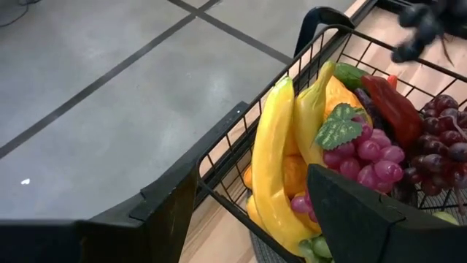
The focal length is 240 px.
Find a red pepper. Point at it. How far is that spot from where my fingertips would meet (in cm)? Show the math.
Where the fingertips would meet: at (257, 174), depth ≈ 11.0 cm
Red pepper: at (395, 109), depth ≈ 25.8 cm
Ahead = object depth - fingertip depth = 25.8 - 11.0 = 14.8 cm
Right of the fingertips ≈ 16.6 cm
Down from the fingertips ≈ -4.5 cm
Straight-line distance = √(ahead² + right² + down²) = √(14.8² + 16.6² + (-4.5)²) = 22.7 cm
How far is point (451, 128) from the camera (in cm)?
22.5
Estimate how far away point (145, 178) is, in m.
1.23
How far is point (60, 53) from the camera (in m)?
1.70
